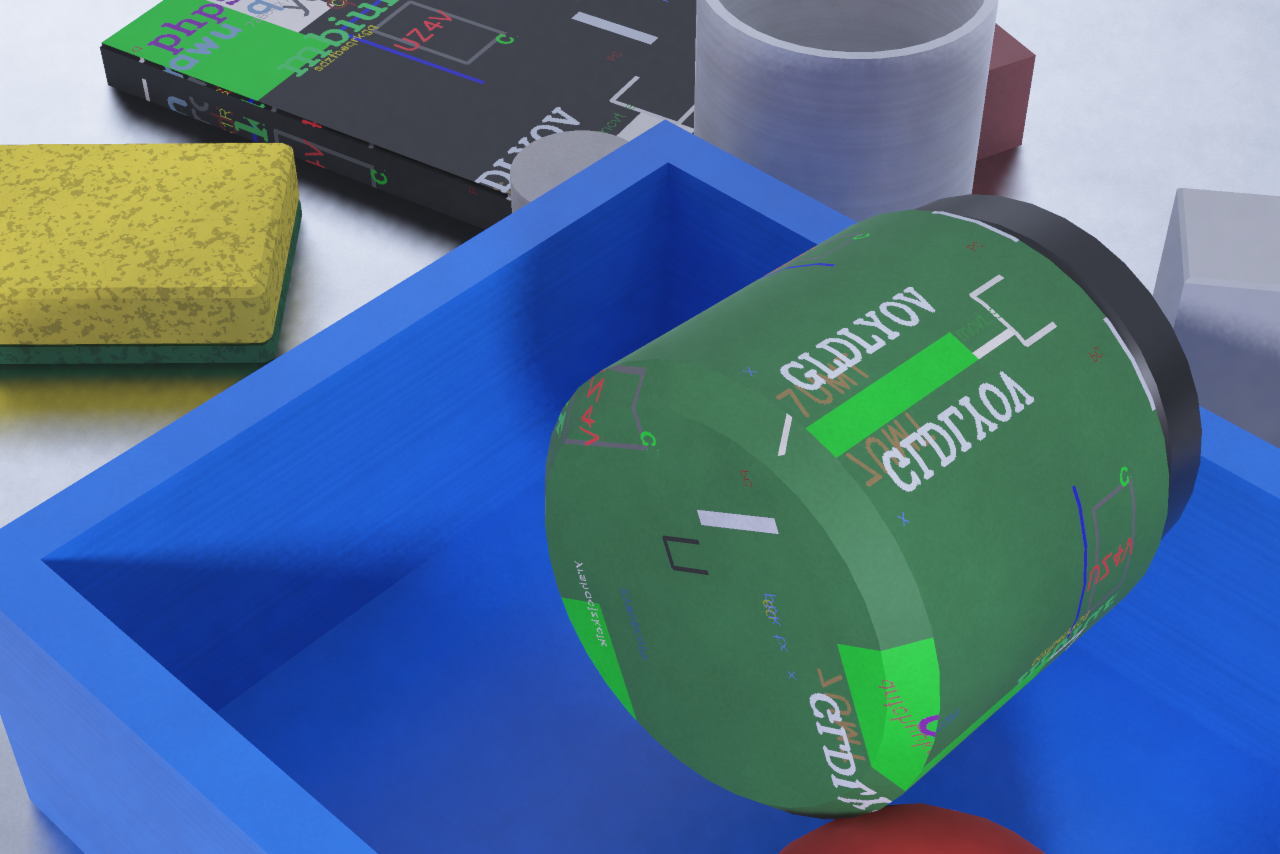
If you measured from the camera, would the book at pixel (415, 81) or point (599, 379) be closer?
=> point (599, 379)
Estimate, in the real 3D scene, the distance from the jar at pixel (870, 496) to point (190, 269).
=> 0.265 metres
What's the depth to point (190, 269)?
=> 0.521 metres
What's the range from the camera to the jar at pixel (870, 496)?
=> 0.311 metres
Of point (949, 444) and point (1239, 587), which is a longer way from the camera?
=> point (1239, 587)
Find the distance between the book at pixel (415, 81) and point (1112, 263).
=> 0.292 metres
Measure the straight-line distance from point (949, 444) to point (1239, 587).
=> 0.118 metres
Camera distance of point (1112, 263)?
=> 0.367 metres
